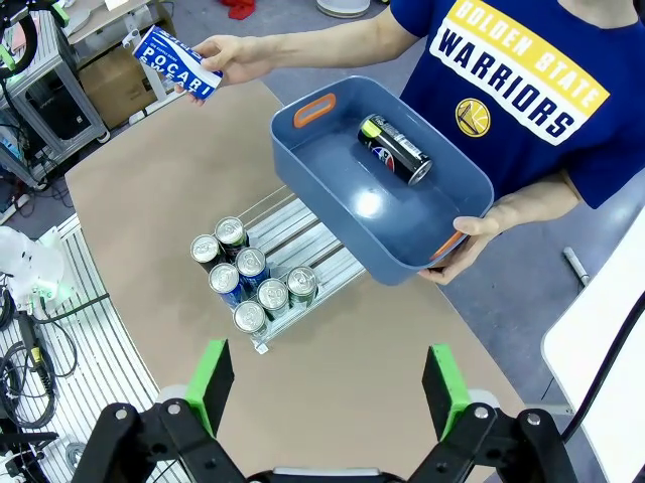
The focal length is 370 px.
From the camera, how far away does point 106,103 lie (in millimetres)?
1680

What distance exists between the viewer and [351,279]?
0.738m

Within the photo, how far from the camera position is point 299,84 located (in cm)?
198.8

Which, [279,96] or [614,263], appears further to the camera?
[279,96]

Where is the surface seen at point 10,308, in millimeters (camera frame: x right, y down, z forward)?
(-913, 172, 768)

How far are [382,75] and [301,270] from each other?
6.162 ft

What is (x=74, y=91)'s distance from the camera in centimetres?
139.0

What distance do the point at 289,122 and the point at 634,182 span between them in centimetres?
283.2

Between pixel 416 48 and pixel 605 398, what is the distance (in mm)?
2310

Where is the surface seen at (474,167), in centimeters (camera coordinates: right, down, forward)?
(20.9, -11.4, 46.3)

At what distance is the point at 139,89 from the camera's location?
1747 millimetres

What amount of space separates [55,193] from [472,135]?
2138mm

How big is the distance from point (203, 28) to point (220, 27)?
0.127 m

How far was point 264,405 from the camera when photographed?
654 millimetres

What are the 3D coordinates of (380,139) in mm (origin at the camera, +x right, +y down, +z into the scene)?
(85, -163, 516)

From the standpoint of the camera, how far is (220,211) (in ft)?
2.558

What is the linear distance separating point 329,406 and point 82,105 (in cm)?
185.1

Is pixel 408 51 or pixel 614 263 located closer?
pixel 614 263

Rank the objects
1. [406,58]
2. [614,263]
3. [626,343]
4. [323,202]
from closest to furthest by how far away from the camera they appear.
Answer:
1. [323,202]
2. [626,343]
3. [614,263]
4. [406,58]

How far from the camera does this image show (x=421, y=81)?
582mm

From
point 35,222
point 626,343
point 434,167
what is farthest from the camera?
point 35,222

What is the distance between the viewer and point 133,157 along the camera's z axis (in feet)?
2.686
